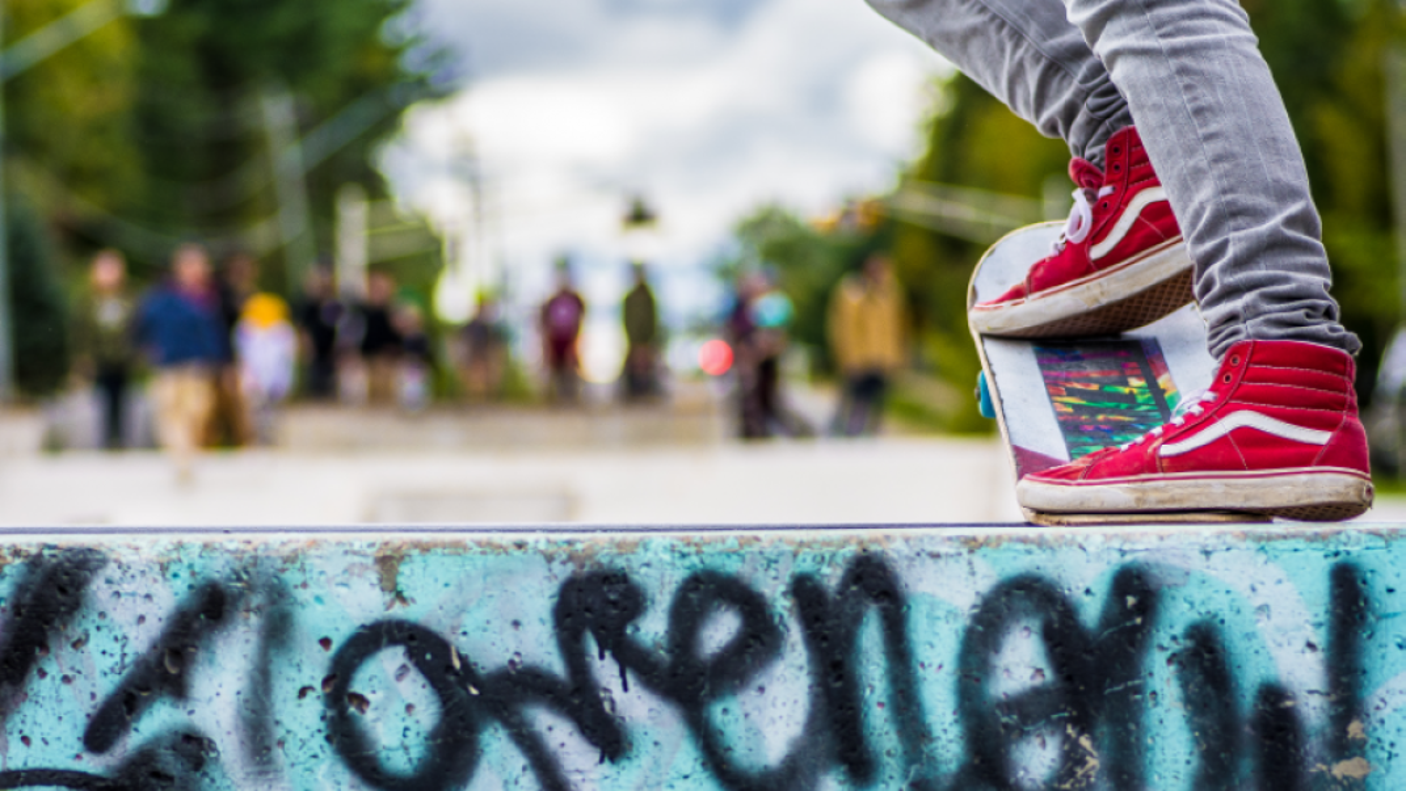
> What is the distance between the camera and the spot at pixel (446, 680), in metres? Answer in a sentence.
From the lens, the spot at pixel (446, 680) is about 1.350 m away.
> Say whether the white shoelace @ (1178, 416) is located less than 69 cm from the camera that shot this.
no
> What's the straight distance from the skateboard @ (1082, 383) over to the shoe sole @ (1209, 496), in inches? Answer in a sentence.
The estimated distance from the shoe sole @ (1209, 496) to the skateboard @ (1082, 383) is 10.8 in.
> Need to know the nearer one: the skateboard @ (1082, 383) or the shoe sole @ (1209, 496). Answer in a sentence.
Between the skateboard @ (1082, 383) and the shoe sole @ (1209, 496), the one more in the foreground is the shoe sole.
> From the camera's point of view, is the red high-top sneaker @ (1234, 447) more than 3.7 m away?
no
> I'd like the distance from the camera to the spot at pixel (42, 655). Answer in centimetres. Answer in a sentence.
The z-distance from the camera to the spot at pixel (42, 655) is 135.0 cm.
